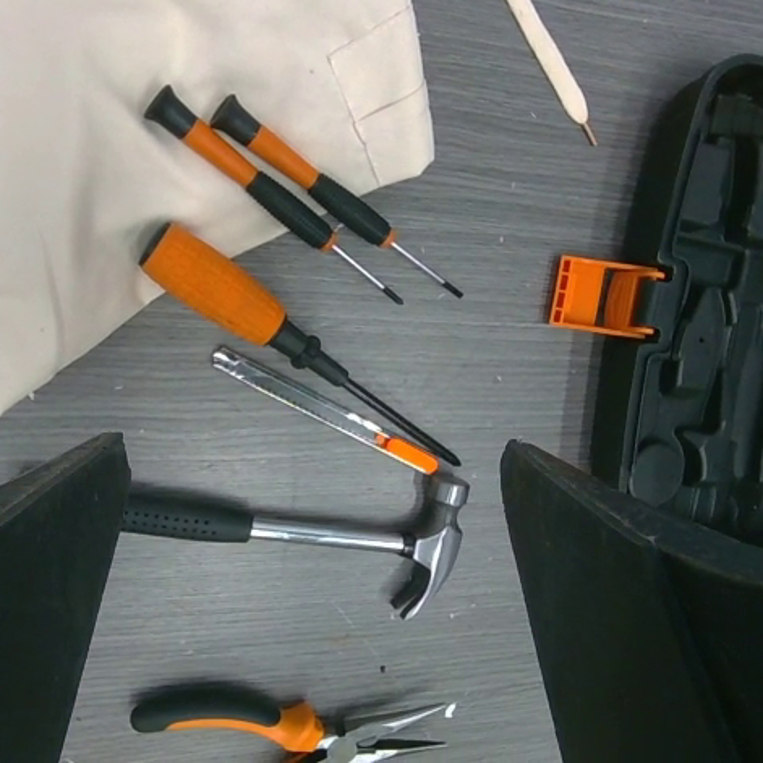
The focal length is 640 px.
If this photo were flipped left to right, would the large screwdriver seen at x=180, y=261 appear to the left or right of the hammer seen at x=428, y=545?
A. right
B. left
A. right
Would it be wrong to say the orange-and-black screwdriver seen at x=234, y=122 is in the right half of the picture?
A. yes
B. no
A. yes
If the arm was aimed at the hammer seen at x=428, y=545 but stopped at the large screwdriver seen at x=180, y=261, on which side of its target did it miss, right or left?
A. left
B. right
A. left
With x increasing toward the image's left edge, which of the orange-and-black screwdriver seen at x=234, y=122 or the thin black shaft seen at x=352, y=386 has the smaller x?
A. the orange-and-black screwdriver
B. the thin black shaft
B. the thin black shaft
